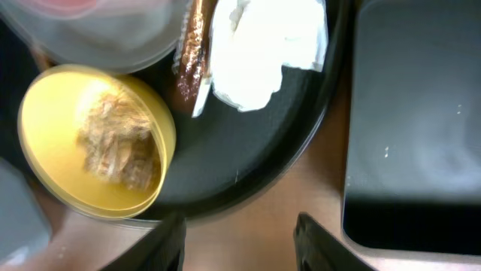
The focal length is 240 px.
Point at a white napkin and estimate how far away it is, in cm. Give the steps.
Location: (269, 32)
Edge pixels: (210, 55), (324, 55)
Apparent size = 324 − 210 = 114 px
Real size ≈ 7.6 cm
Distance = focal length × real size / apparent size = 240 × 7.6 / 114 = 16.0 cm
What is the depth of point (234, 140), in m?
0.209
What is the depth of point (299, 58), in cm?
15.9
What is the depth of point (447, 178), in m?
0.187
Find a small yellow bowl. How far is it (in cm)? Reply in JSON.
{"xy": [65, 89], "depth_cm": 19.4}
